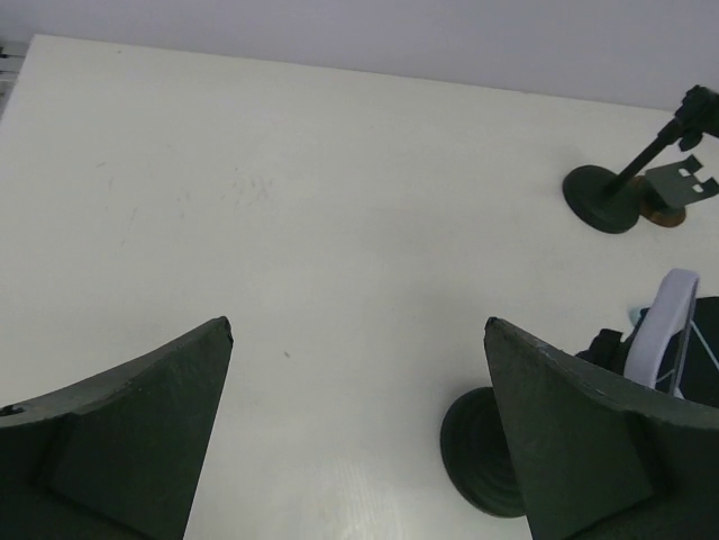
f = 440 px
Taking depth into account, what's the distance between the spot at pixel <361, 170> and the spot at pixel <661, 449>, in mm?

503 mm.

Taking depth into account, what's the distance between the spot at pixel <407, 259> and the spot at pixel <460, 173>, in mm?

165 mm.

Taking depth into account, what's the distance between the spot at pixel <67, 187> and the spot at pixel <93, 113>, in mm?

110 mm.

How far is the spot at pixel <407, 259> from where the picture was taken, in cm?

48.6 cm.

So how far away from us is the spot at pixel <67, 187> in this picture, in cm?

44.0 cm.

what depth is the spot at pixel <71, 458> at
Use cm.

6.9 cm.

